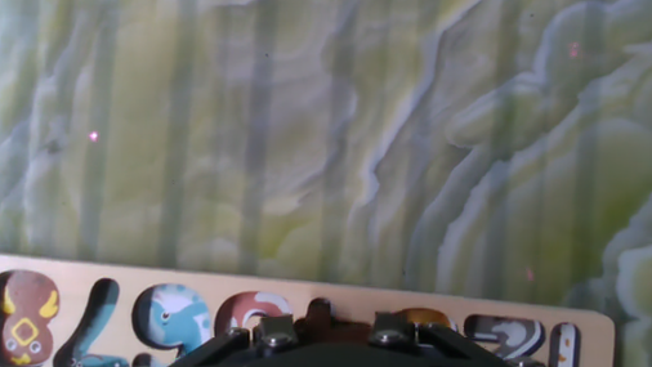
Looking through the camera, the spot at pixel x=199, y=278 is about 286 mm away.
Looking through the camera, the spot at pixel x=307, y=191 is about 290 mm away.
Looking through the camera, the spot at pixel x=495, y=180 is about 284 mm away.
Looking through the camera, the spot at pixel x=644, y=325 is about 280 mm away.
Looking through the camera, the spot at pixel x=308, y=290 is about 283 mm away.
